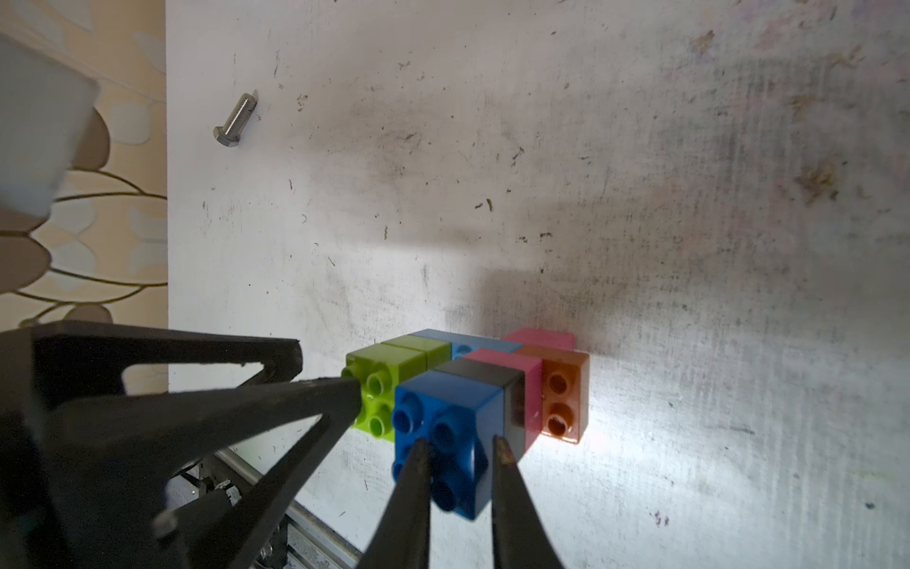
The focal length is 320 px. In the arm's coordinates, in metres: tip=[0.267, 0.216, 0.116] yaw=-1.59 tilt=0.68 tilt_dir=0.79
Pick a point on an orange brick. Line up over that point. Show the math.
Orange brick: pixel (567, 366)
Going straight down, the gripper lands at: (464, 459)
Gap right in the picture ≈ 0.017 m
Gap up in the picture ≈ 0.015 m
Picture right, in the arm's axes = (cos(yaw), sin(yaw)) = (cos(-1.59), sin(-1.59)) = (-0.019, -1.000)
Picture up, in the arm's axes = (-sin(yaw), cos(yaw)) = (1.000, -0.019)
Move = gap right · picture right + gap up · picture up = 0.017 · (-0.019, -1.000) + 0.015 · (1.000, -0.019) = (0.015, -0.017) m
Goal = tip + move = (0.267, 0.216) + (0.015, -0.017) = (0.282, 0.199) m
Distance to move = √(0.015² + (-0.017)²) = 0.023 m
Lined up already (within 0.02 m)? 0.023 ≥ 0.02, so no
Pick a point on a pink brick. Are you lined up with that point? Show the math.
Pink brick: pixel (557, 336)
Going straight down, the gripper lands at: (464, 459)
Gap right in the picture ≈ 0.002 m
Gap up in the picture ≈ 0.018 m
Picture right, in the arm's axes = (cos(yaw), sin(yaw)) = (cos(-1.59), sin(-1.59)) = (-0.019, -1.000)
Picture up, in the arm's axes = (-sin(yaw), cos(yaw)) = (1.000, -0.019)
Move = gap right · picture right + gap up · picture up = 0.002 · (-0.019, -1.000) + 0.018 · (1.000, -0.019) = (0.018, -0.002) m
Goal = tip + move = (0.267, 0.216) + (0.018, -0.002) = (0.285, 0.214) m
Distance to move = √(0.018² + (-0.002)²) = 0.018 m
Lined up (within 0.02 m)? 0.018 < 0.02, so yes
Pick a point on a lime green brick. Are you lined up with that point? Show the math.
Lime green brick: pixel (437, 348)
Going straight down, the gripper lands at: (464, 459)
Gap right in the picture ≈ -0.049 m
Gap up in the picture ≈ 0.014 m
Picture right, in the arm's axes = (cos(yaw), sin(yaw)) = (cos(-1.59), sin(-1.59)) = (-0.019, -1.000)
Picture up, in the arm's axes = (-sin(yaw), cos(yaw)) = (1.000, -0.019)
Move = gap right · picture right + gap up · picture up = -0.049 · (-0.019, -1.000) + 0.014 · (1.000, -0.019) = (0.015, 0.049) m
Goal = tip + move = (0.267, 0.216) + (0.015, 0.049) = (0.282, 0.265) m
Distance to move = √(0.015² + 0.049²) = 0.051 m
Lined up (within 0.02 m)? 0.051 ≥ 0.02, so no
